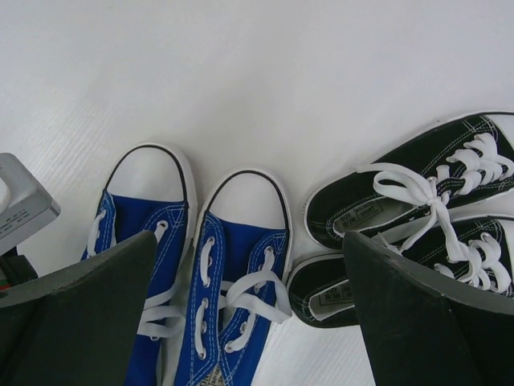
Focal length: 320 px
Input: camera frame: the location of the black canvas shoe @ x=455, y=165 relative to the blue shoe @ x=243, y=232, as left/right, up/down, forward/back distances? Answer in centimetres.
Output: Right by 17.8cm, up by 5.7cm, back by 0.6cm
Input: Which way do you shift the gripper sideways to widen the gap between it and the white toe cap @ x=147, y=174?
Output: Right
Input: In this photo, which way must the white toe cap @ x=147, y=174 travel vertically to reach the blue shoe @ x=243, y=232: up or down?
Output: Down
